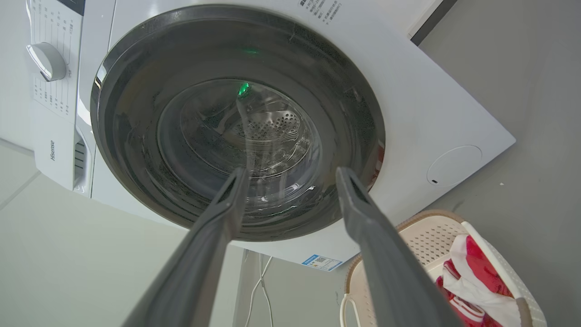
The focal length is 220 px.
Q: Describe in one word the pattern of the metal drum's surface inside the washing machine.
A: Perforated
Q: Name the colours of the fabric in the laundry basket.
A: Red and white
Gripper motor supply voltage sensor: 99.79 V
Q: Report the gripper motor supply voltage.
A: The gripper motor supply voltage is 99.79 V.
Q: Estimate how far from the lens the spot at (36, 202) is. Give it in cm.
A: 99.7 cm.
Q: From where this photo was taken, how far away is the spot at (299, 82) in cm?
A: Roughly 31.6 cm.
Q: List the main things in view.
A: Washing machine, laundry basket, clothes, cable, gripper fingers
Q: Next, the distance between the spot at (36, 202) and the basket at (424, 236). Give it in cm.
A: It's about 156.2 cm.
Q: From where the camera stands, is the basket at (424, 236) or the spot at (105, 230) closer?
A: Pretty sure it's the basket at (424, 236).
